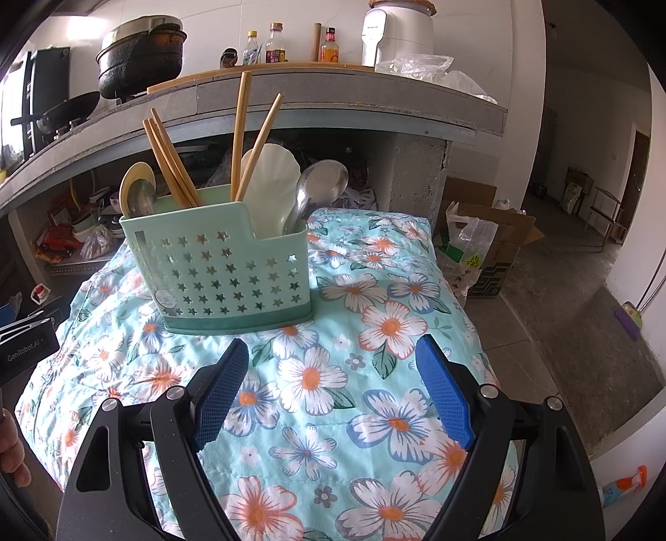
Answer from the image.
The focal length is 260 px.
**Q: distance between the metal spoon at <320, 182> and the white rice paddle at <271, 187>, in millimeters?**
50 millimeters or so.

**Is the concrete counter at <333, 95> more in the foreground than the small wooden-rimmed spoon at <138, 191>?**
no

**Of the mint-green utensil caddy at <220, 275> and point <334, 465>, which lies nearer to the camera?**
I'd say point <334, 465>.

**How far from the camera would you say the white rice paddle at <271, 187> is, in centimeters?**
That's 23.9 centimeters.

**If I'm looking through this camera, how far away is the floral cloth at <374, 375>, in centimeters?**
Depth: 22.0 centimeters.

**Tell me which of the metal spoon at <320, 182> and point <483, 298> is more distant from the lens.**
Point <483, 298> lies farther out.

